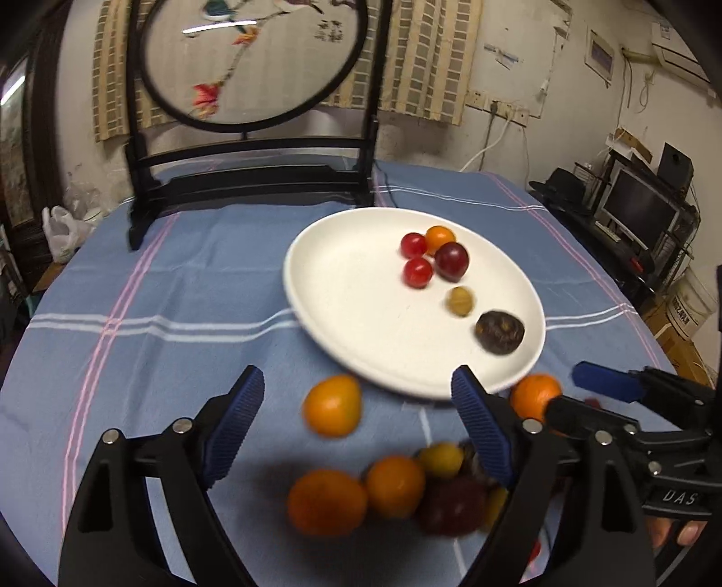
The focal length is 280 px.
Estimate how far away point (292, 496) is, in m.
0.12
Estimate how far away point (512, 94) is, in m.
0.81
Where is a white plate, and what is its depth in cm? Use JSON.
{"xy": [343, 316], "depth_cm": 23.4}
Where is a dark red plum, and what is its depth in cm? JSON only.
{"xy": [451, 261], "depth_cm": 27.0}
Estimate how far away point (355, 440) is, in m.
0.17
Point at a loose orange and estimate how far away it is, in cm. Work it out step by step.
Location: (333, 404)
Endpoints: (302, 406), (362, 406)
Size in pixels = 362 − 302 = 60 px
Physical size ≈ 3.6 cm
Distance = focal length × physical size ÷ size in pixels = 280 × 3.6 ÷ 60 = 16.8 cm
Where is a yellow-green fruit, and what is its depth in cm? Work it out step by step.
Location: (460, 300)
Endpoints: (447, 295), (473, 308)
Size in pixels = √((473 − 447)² + (308 − 295)²) = 29 px
Physical size ≈ 2.7 cm
Distance = focal length × physical size ÷ size in pixels = 280 × 2.7 ÷ 29 = 26.1 cm
